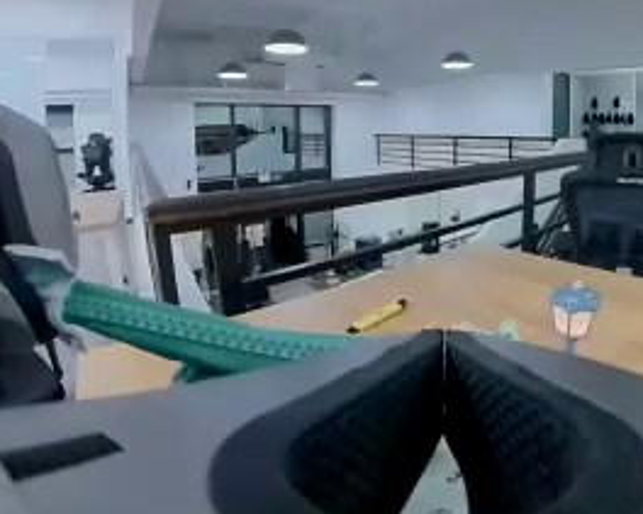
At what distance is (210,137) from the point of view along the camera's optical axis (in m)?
6.485

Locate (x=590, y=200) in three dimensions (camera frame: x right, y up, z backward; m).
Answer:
(0.968, 0.162, -1.097)

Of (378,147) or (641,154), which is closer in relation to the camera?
(641,154)

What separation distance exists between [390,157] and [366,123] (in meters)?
0.774

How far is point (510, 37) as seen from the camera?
14.353 feet

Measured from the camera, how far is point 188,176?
665.1 centimetres

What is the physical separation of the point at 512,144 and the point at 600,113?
1591 millimetres

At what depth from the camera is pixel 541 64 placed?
4215mm

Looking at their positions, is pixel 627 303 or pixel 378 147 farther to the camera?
pixel 378 147

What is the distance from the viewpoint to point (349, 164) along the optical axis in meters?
6.696

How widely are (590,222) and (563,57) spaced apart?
15.109 ft

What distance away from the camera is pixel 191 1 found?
474.2 cm

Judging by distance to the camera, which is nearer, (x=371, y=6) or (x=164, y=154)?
(x=371, y=6)

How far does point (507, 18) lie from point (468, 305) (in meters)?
5.551

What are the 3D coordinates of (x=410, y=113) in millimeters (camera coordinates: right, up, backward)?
(1462, 2476, -5958)

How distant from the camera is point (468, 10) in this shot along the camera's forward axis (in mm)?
4624

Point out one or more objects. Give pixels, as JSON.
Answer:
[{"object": "green zip strip", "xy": [193, 334]}]

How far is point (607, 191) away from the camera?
1026mm
